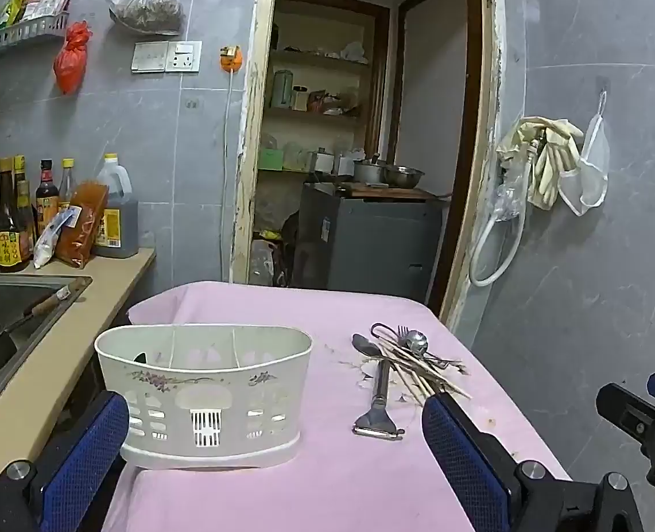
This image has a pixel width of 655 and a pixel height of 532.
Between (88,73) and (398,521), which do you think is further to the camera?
(88,73)

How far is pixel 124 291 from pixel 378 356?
474mm

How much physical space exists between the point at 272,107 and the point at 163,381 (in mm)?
2046

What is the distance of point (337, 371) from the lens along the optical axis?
485 millimetres

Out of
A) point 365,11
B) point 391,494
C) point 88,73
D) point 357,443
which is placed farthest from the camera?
point 365,11

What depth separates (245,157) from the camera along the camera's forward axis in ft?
2.770

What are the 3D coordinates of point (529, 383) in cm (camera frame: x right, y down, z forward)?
(62.3, 33.2, 89.7)

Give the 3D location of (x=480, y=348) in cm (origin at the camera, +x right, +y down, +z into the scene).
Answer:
(55.4, 28.0, 115.3)

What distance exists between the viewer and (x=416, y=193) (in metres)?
1.466

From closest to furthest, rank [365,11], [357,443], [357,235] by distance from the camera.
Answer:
[357,443], [357,235], [365,11]

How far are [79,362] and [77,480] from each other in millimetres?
416

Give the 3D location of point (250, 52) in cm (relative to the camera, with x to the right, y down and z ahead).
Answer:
(-17.0, -53.9, 75.2)

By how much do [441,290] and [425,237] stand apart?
0.345 m

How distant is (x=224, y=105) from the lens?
779 mm

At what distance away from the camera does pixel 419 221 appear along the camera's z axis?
1442 mm

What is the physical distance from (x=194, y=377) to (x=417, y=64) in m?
1.969

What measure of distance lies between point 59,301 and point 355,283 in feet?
3.654

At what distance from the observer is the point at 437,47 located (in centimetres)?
146.5

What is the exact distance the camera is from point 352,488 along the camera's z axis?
288 millimetres

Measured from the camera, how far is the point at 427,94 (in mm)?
1604

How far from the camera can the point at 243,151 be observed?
2.744ft

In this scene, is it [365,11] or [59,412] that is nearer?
[59,412]

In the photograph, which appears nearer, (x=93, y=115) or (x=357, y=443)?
(x=357, y=443)
